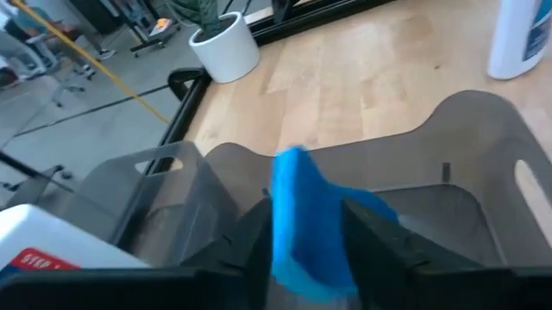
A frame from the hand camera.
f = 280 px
- If the small white bottle located at (520,40) were pushed sideways toward the image's middle, would it go right or left?
- Left
- Is the strip of image to the left of the small white bottle located at (520,40) narrower than the strip to its right?
- No
